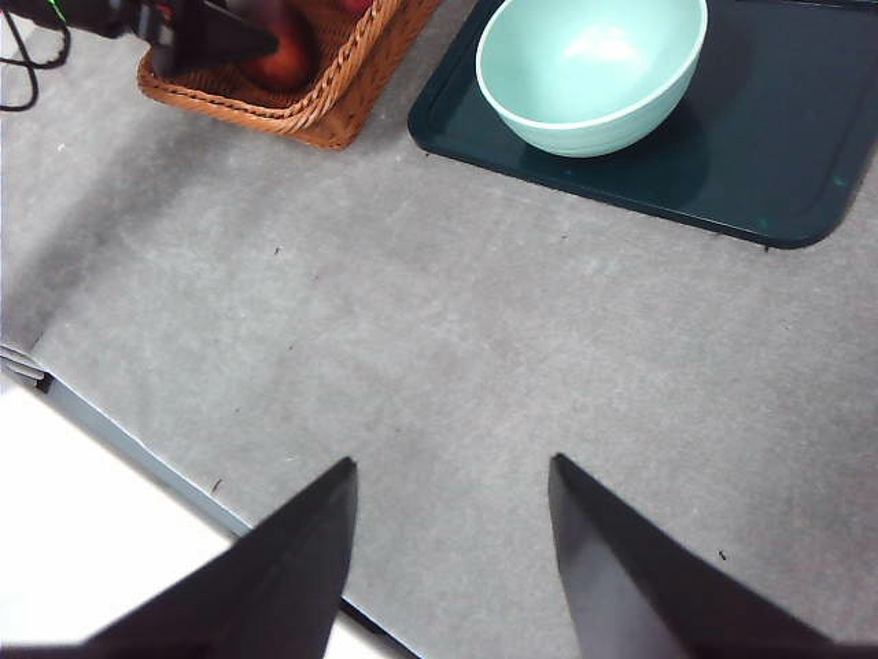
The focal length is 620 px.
<question>Suppose you stand behind the camera facing the same way. Which shoulder, left or right, is the dark tray at (782, 153) closer to? Answer in JSON.</question>
<answer>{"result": "right"}</answer>
<question>Is the horizontal gap from the empty teal bowl at (590, 70) to the left edge bigger than half the image width? Answer in JSON.</question>
<answer>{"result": "yes"}</answer>
